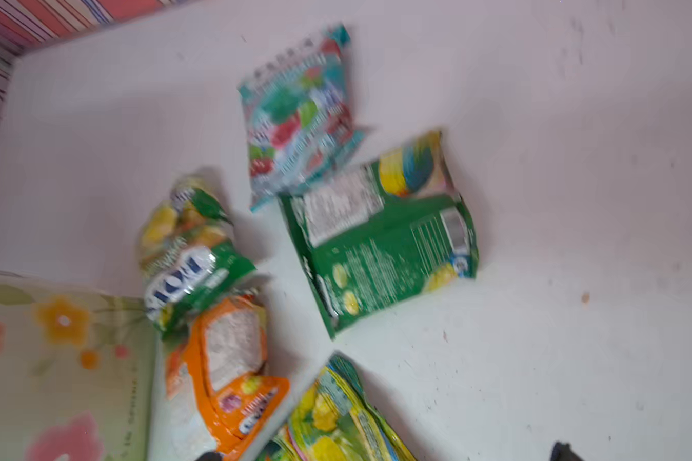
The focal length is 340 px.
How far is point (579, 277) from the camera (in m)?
0.265
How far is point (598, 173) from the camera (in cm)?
27.5
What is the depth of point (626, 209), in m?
0.264
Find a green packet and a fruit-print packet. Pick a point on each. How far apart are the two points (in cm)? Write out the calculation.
Green packet: pixel (381, 229), depth ≈ 28.0 cm
Fruit-print packet: pixel (303, 140), depth ≈ 32.5 cm
Gap in the image plane ≈ 11.2 cm
Depth gap = 32.5 − 28.0 = 4.5 cm
Total distance = √(gap in the image plane² + depth gap²) = √(11.2² + 4.5²) = 12.1 cm
